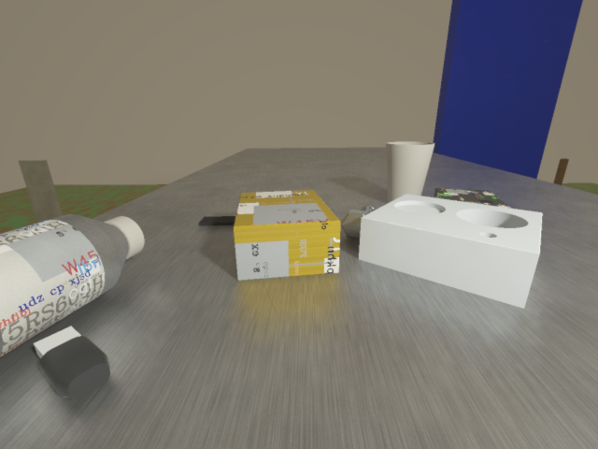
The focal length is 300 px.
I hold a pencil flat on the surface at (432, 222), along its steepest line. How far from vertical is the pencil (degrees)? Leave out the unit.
90
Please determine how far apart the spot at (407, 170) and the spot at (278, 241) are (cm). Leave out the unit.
22.4
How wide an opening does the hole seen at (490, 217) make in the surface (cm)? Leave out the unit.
4.6
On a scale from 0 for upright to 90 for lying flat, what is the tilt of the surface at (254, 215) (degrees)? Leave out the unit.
90
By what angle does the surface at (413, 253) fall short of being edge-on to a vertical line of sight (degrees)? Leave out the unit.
0
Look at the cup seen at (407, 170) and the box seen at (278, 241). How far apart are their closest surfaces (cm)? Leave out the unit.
12.8
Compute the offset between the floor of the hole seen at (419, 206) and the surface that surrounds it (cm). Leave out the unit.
0.4
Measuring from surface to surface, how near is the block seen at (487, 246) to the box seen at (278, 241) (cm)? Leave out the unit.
2.2
